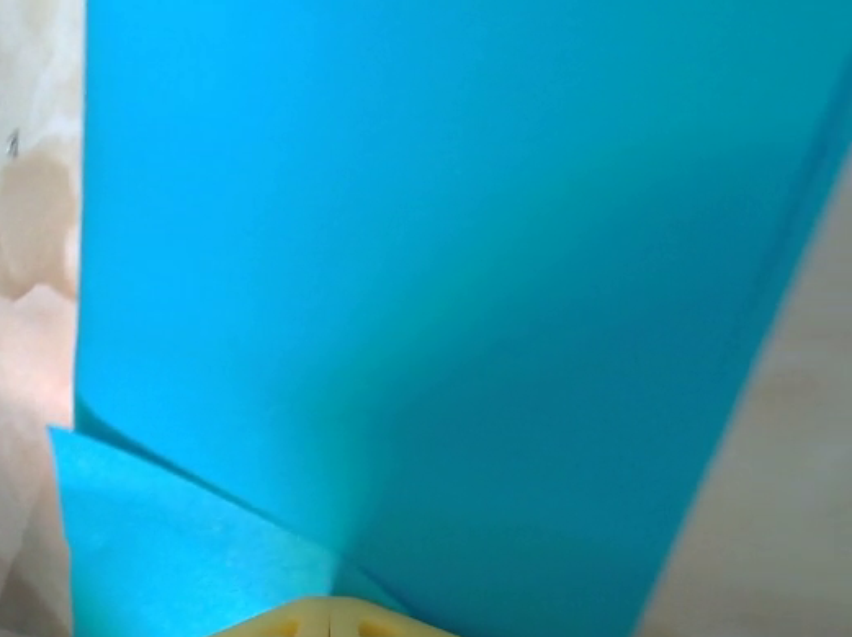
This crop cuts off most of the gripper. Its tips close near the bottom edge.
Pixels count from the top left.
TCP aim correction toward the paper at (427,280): 0 inches right, 2 inches up
